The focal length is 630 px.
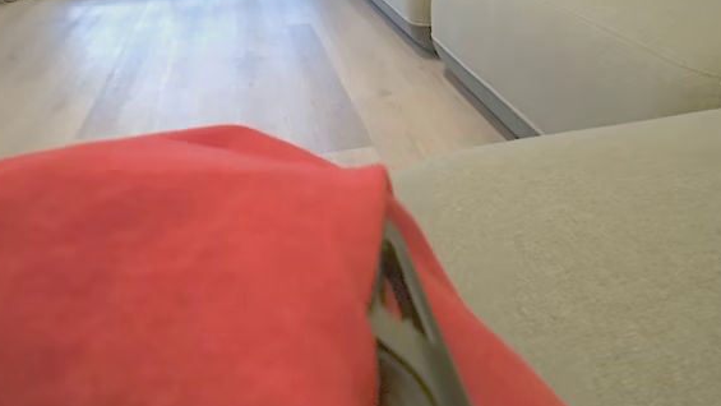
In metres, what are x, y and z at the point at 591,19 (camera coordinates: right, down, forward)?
(0.373, -0.294, 1.011)

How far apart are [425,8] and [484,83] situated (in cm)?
56.3

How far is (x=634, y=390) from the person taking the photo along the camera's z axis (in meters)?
0.344

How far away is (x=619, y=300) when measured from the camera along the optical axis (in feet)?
1.304

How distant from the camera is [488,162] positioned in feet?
1.882

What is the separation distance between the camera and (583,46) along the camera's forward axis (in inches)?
39.40

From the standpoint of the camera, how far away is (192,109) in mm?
1773

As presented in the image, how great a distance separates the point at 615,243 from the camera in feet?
1.456

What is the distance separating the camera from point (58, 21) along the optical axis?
9.394ft

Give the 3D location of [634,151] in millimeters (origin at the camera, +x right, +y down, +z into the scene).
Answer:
(234, -44, 547)

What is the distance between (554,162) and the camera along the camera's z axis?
552 millimetres

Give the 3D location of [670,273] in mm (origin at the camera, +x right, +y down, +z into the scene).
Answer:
(196, 44, 412)

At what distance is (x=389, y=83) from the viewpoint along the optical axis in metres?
1.811
